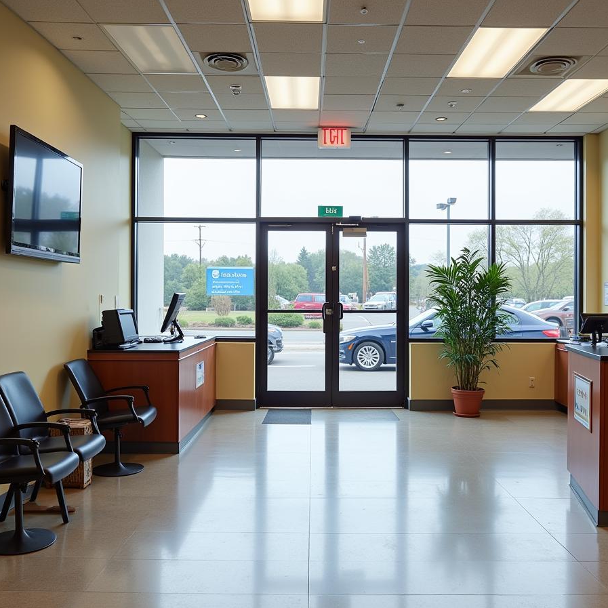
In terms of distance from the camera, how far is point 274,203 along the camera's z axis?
7.74 m

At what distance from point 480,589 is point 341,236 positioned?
5.48 meters

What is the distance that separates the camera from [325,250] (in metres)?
7.79

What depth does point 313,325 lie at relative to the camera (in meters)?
7.73

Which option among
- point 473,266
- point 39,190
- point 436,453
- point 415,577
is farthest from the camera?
point 473,266

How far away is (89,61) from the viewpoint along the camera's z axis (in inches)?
205

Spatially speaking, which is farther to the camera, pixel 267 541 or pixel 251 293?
pixel 251 293

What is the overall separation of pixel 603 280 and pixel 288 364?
14.1ft

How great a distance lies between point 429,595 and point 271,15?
159 inches

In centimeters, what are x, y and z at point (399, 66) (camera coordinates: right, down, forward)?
(87, -217, 526)

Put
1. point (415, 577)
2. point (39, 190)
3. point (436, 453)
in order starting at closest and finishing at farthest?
point (415, 577), point (39, 190), point (436, 453)

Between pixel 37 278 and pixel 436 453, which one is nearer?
pixel 37 278

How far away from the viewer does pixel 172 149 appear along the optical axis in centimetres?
778

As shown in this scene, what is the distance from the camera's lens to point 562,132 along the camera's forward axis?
24.4ft

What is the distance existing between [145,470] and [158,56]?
11.8ft

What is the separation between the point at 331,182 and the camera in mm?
7776

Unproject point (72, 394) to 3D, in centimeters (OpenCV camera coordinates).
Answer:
(-210, 82, 524)

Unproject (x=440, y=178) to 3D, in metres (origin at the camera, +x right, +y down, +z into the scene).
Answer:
(1.85, -1.70, 7.76)

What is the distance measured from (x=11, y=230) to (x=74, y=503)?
1967mm

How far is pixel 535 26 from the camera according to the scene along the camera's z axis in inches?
176

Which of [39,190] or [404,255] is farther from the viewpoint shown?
[404,255]

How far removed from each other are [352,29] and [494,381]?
16.2ft

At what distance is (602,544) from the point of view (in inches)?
134
